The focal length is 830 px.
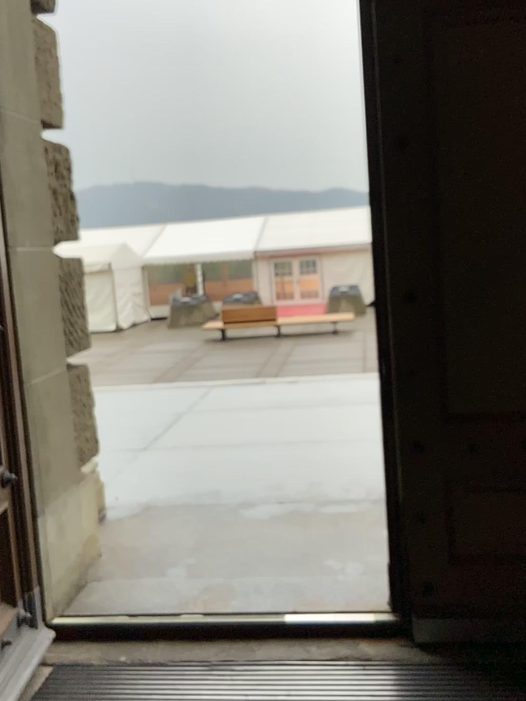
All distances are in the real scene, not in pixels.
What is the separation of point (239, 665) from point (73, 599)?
88 centimetres

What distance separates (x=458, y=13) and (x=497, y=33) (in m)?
0.14

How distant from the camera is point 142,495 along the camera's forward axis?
485cm

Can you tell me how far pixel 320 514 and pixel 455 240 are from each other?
1941mm

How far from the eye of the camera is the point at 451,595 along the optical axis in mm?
2952

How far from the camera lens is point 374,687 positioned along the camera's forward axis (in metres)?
2.69

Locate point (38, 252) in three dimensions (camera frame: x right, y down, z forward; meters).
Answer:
(-0.89, -0.39, 3.28)

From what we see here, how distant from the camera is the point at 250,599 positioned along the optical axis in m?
3.29

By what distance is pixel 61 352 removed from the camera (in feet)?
11.8

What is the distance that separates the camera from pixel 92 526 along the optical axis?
4.03 meters

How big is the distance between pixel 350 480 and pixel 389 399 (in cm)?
200

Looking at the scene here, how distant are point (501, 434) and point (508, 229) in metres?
0.69

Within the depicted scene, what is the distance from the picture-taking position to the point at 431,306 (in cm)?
284

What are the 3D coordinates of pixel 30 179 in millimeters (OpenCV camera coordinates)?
(-909, -670, 3218)

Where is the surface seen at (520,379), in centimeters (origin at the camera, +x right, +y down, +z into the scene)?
(87, 10, 283)

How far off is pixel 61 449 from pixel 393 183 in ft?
6.00

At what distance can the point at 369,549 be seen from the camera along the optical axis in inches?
147

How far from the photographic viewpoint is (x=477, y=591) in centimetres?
294
